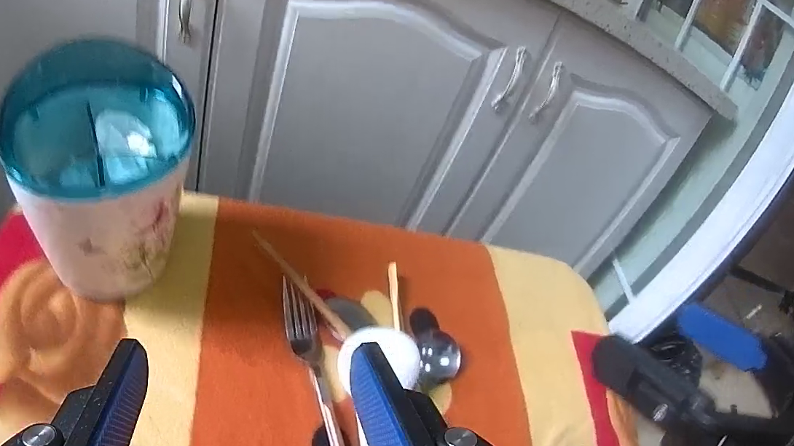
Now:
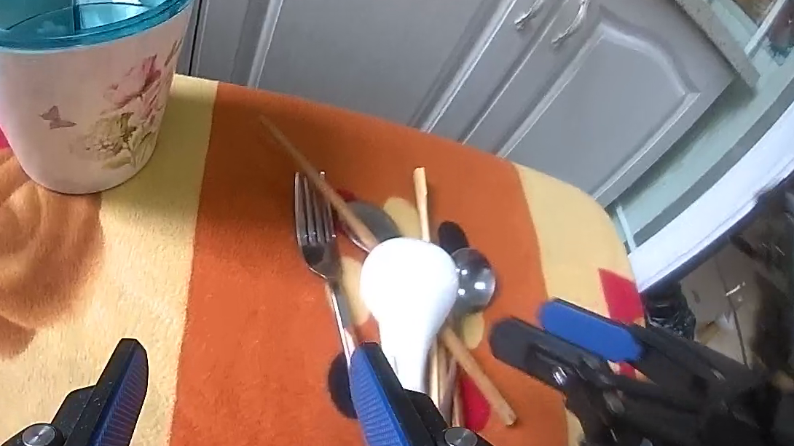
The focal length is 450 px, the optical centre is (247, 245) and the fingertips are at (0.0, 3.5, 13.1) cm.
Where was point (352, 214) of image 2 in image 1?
[329, 311]
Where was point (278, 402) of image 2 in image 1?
out of view
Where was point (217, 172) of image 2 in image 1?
[219, 280]
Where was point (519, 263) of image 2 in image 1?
[488, 336]
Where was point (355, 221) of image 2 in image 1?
[332, 316]
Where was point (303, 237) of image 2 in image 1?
[290, 332]
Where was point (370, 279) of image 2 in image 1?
[345, 363]
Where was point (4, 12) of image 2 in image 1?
[38, 151]
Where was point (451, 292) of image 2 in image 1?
[418, 370]
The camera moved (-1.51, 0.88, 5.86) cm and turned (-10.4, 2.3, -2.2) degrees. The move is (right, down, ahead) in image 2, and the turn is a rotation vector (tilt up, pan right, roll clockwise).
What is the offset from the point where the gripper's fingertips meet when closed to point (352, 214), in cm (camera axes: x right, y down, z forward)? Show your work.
In image 1: (329, 311)
Lens distortion: small
Corrected for the turn = (329, 311) rotated by (10.4, -2.3, 2.2) degrees = (309, 231)
Shift in x = 309 − 352 = -43 px
Pixels from centre = 309 − 247 = 62 px
Depth = (focal length × move right − pixels from centre × move ahead) ÷ shift = (450 × (-1.51) − 62 × 5.86) ÷ (-43) = (-679.5 − 363.32) ÷ (-43) = -1042.82 ÷ (-43) = 24.3 cm
Right of the camera = (x − centre x) × depth ÷ focal length = (352 − 247) × 24.3 ÷ 450 = 5.7 cm
Down from the camera = (y − centre y) × depth ÷ focal length = (214 − 245) × 24.3 ÷ 450 = -1.7 cm
From the fingertips = (right, down, depth) − fingertips = (5.7, -1.7, 24.3) − (0.0, 3.5, 13.1) = (5.7, -5.2, 11.2) cm
Between the fingers? no
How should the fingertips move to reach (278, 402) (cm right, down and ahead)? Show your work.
In image 1: out of view, so can't triangulate
Estimated depth ≈ 20.7 cm
Right of the camera ≈ 1.5 cm
Down from the camera ≈ 7.6 cm
From the fingertips = (right, down, depth) − fingertips = (1.5, 7.6, 20.7) − (0.0, 3.5, 13.1) = (1.5, 4.1, 7.6) cm
Between the fingers? no
